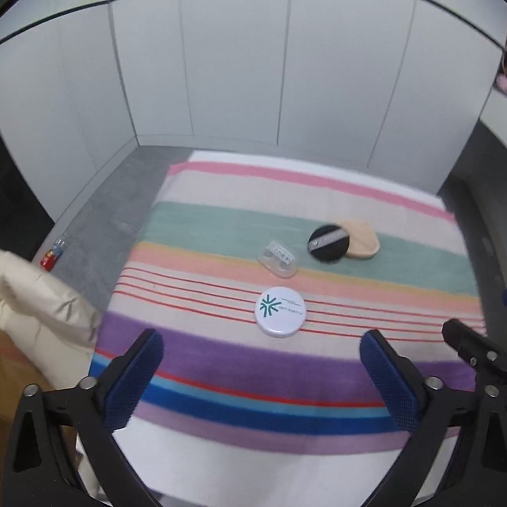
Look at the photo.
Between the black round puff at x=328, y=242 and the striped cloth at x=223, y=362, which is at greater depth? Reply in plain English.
Given the black round puff at x=328, y=242 and the striped cloth at x=223, y=362, the farther one from the lens is the black round puff.
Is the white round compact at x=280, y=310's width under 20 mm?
Nope.
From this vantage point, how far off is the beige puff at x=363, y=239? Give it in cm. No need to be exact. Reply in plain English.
The beige puff at x=363, y=239 appears at a camera distance of 31 cm.
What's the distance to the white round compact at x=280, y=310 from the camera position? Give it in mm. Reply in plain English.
The white round compact at x=280, y=310 lies at roughly 253 mm from the camera.
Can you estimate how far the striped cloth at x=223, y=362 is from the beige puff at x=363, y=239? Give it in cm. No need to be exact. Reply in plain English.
The beige puff at x=363, y=239 and the striped cloth at x=223, y=362 sit about 24 cm from each other.
